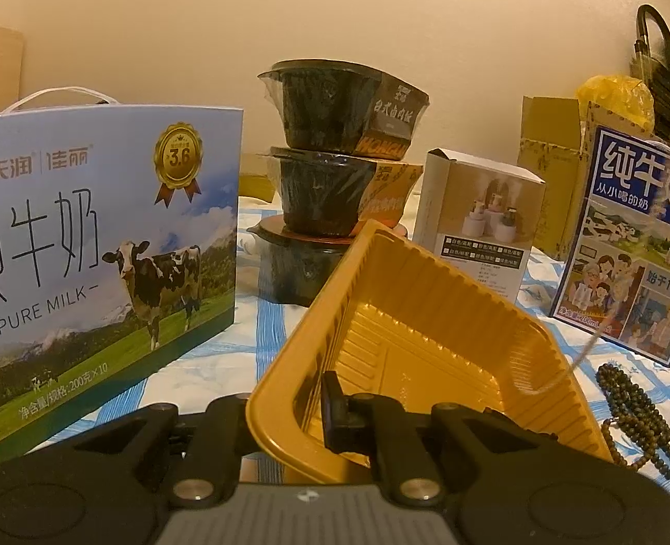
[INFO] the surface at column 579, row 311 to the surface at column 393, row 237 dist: 33.9 cm.
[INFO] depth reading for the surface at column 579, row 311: 46.7 cm.
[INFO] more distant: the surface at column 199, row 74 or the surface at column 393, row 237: The surface at column 199, row 74.
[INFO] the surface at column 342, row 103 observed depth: 33.7 cm.
